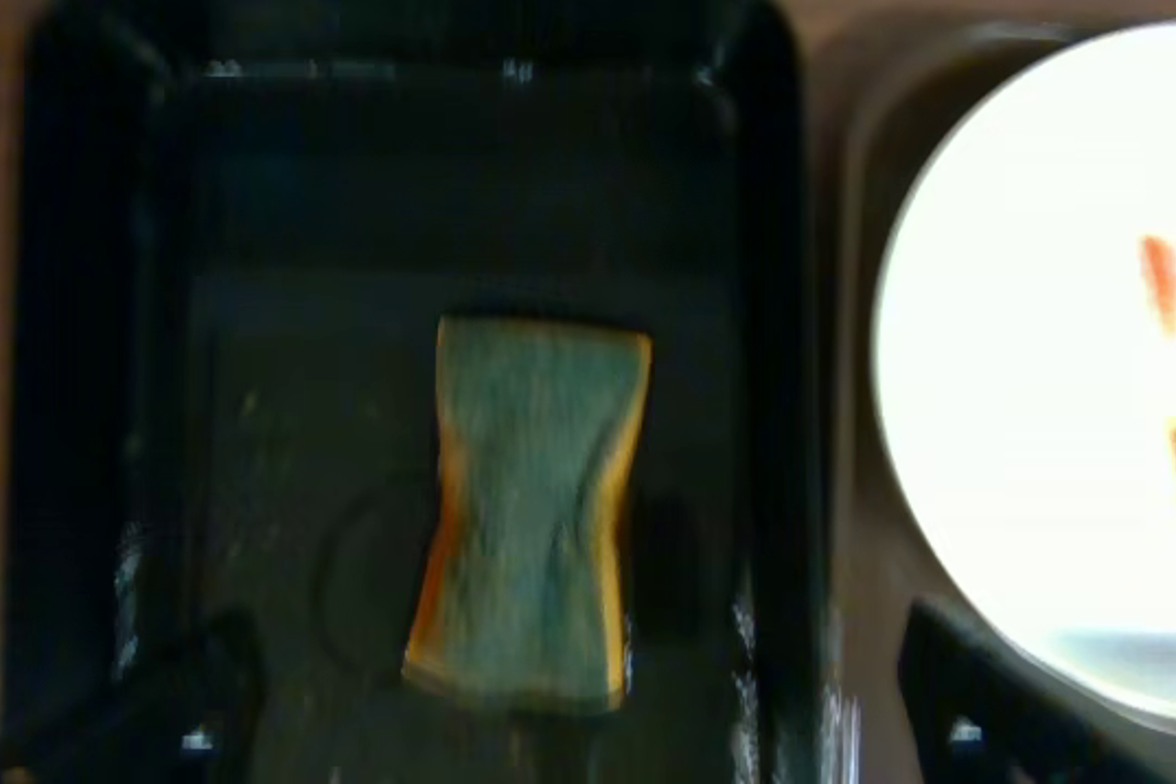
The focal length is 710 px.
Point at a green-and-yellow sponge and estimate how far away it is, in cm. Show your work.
Location: (531, 511)
Opposite edges: (440, 506), (619, 521)
Span in pixels = sqrt((619 - 440)^2 + (521 - 506)^2) = 180 px
Real span: about 4.4 cm
Distance from the camera = focal length * real span / span in pixels = 710 * 4.4 / 180 = 17.4 cm
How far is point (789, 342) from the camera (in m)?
0.187
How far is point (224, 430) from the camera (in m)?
0.198
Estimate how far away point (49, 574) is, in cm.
17.9
